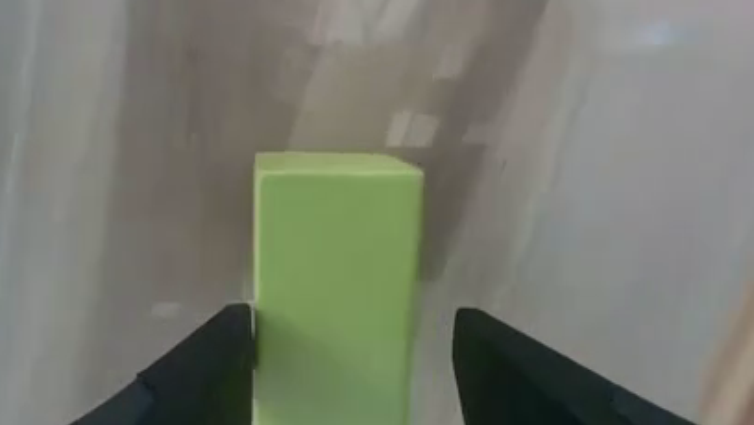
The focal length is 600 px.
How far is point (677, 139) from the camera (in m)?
0.141
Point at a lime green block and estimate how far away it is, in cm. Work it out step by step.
Location: (333, 313)
Edge pixels: (256, 315), (413, 316)
Apparent size = √((413 − 256)² + (316 − 315)²) = 157 px
Actual size ≈ 2.7 cm
Depth = focal length × actual size ÷ apparent size = 600 × 2.7 ÷ 157 = 10.3 cm
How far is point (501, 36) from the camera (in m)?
0.134
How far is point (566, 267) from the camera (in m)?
0.148
